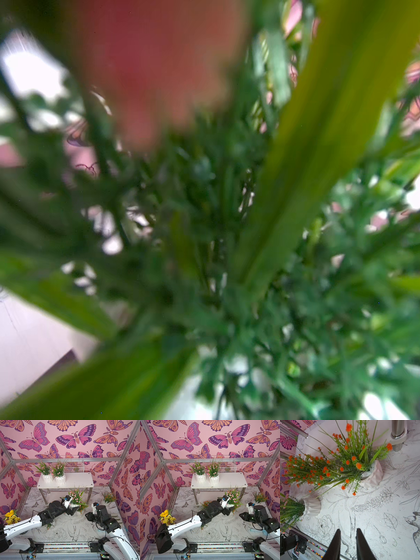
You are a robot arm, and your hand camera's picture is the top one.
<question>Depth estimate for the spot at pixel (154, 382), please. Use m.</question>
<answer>0.066 metres</answer>
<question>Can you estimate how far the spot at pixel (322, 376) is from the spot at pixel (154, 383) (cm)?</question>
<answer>6.0 centimetres</answer>
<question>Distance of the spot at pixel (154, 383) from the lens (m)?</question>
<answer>0.066 metres</answer>
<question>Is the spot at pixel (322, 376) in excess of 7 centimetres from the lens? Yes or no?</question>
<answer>yes</answer>
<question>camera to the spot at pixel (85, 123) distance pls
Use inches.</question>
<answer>2.4 inches</answer>
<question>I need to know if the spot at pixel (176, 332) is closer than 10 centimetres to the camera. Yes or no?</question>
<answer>yes</answer>
